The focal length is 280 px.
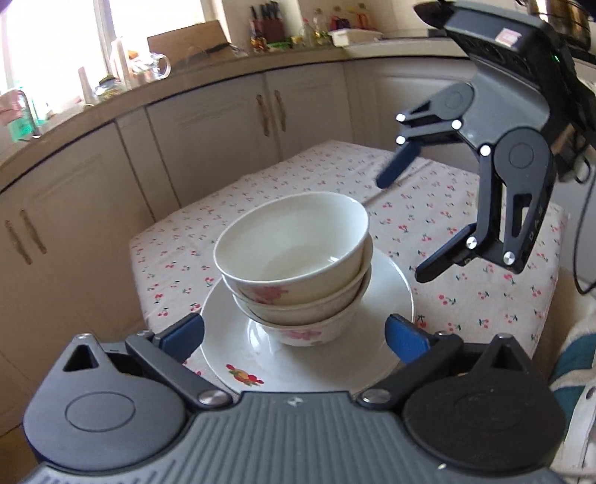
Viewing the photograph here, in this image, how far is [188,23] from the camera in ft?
3.028

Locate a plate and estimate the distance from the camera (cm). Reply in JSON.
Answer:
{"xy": [387, 294], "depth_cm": 22.4}

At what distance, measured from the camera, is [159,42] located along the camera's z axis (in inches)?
31.70

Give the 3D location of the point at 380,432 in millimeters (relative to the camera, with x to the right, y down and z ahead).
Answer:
(17, 36, 44)

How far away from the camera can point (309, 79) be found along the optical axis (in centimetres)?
83.5

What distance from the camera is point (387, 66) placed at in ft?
2.499

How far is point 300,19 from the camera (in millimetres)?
924

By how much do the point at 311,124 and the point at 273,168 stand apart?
0.429 metres

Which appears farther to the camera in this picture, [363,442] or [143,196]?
[143,196]

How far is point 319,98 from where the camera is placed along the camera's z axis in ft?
2.937

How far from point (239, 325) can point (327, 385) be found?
0.331 feet

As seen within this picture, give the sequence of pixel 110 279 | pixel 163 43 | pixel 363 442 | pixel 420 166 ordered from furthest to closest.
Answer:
pixel 163 43 → pixel 110 279 → pixel 420 166 → pixel 363 442

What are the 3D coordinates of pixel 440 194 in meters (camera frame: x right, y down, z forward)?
(0.231, -0.089, 0.392)

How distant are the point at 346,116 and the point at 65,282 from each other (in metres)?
1.146

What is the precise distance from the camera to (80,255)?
595 mm

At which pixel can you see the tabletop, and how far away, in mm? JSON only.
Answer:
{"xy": [484, 298], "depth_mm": 225}

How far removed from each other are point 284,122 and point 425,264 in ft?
2.692

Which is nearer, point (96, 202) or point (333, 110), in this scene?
point (96, 202)

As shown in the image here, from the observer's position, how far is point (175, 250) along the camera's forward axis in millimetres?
410
